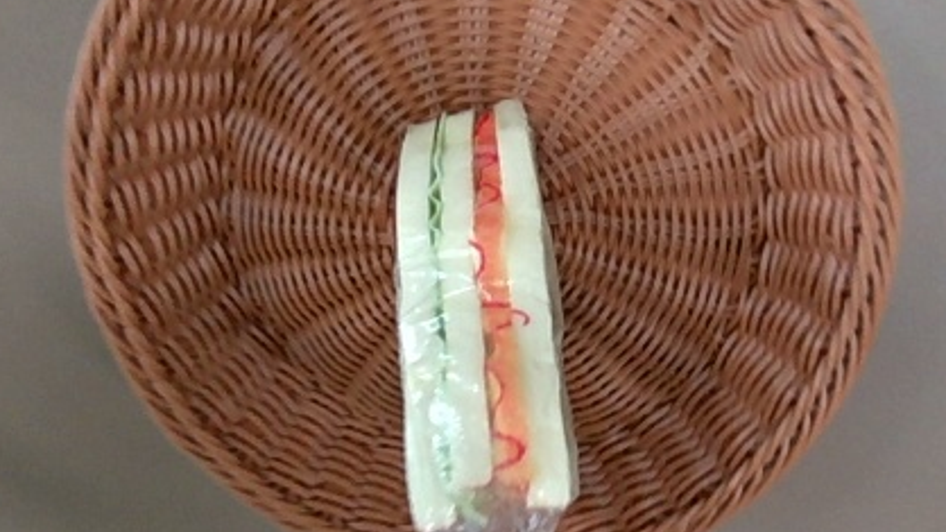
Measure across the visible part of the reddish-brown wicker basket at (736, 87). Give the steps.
Physical size: about 29.1 cm
Edges: (66, 177), (899, 177)
Size in the image = 899 - 66 = 833 px
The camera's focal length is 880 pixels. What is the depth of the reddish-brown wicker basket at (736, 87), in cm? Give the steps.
Depth = focal length * physical size / size in the image = 880 * 29.1 / 833 = 30.7 cm
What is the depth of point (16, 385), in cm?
40.3
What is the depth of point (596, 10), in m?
0.324
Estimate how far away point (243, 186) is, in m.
0.353
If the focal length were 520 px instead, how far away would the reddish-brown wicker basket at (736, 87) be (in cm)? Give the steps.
Depth = focal length * physical size / size in the image = 520 * 29.1 / 833 = 18.2 cm
